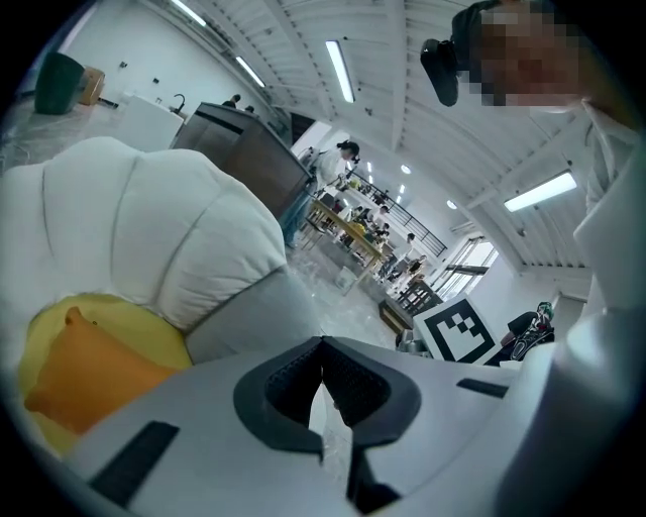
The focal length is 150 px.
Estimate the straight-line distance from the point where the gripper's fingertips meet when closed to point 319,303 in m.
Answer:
1.354

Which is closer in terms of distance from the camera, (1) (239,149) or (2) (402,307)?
(1) (239,149)

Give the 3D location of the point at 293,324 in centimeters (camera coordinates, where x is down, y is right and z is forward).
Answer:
(14.2, -6.3, 31.3)

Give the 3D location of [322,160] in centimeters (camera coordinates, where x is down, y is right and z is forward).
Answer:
(-111.6, 0.4, 153.7)

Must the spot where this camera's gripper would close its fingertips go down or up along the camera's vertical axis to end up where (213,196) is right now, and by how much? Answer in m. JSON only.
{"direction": "up", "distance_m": 0.202}

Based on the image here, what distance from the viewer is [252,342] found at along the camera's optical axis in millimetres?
270

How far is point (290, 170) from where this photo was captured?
681 millimetres

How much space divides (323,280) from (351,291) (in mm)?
725

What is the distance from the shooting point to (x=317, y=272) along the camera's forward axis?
80.49 inches

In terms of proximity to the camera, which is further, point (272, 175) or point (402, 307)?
point (402, 307)

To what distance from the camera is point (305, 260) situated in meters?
2.082

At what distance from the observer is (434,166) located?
2408 mm

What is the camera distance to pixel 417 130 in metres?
1.976

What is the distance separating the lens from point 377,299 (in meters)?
3.035

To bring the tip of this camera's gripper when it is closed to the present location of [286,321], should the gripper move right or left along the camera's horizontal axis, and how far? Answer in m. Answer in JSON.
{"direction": "left", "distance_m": 0.085}

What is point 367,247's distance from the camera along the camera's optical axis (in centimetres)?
191.4

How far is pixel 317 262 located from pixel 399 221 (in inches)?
137.34

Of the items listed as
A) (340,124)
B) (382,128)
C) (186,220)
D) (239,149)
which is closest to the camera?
(186,220)

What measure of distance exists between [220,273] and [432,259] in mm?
5776

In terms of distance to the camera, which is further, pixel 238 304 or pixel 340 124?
pixel 340 124

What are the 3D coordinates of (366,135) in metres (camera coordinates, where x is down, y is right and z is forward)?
(-2.836, 1.026, 2.863)

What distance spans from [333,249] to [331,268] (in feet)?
2.607

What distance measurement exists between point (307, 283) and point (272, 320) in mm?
1280

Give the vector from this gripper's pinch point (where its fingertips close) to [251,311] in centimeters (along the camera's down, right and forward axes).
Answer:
(5.8, -15.8, 18.9)

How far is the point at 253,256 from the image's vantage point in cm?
32.9

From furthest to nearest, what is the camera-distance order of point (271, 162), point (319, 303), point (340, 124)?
point (340, 124)
point (319, 303)
point (271, 162)

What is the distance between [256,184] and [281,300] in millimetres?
546
